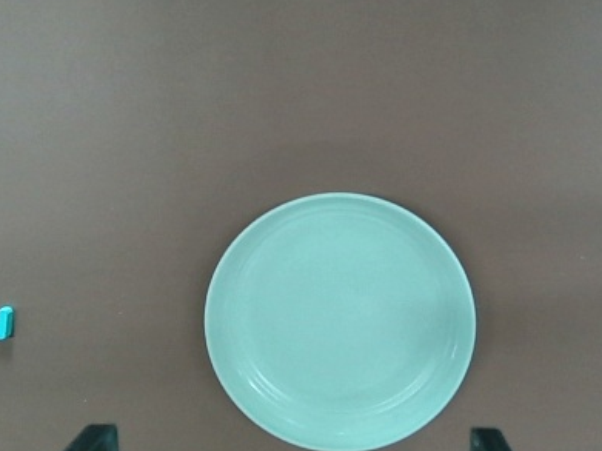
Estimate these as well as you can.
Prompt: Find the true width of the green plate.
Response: 7.9 inches.

